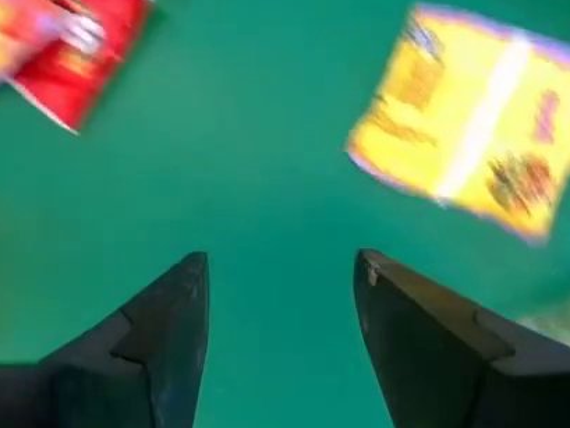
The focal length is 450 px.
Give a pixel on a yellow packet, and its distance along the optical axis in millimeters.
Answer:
(489, 117), 184 millimeters

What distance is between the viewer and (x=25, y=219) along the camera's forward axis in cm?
20.8

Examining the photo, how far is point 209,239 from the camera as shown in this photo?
7.90 inches

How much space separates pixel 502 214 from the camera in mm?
188

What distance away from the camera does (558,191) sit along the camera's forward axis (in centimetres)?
18.7

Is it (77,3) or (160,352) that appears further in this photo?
(77,3)

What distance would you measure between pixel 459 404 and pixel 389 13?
0.555 feet

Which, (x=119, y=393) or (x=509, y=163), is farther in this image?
(x=509, y=163)

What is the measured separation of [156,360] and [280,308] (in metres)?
0.139

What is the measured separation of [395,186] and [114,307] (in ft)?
0.447

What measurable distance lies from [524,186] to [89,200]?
185 mm

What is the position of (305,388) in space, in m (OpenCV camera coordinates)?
(0.008, 0.074, 0.197)

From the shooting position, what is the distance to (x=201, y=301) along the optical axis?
0.090 meters

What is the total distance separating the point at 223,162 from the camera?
0.656 ft

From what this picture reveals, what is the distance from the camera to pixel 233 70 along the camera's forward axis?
0.199 meters

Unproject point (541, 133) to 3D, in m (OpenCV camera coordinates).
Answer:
(0.098, -0.031, 0.183)

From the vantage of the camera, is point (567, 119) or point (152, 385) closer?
point (152, 385)

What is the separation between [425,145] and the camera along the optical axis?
0.187 metres
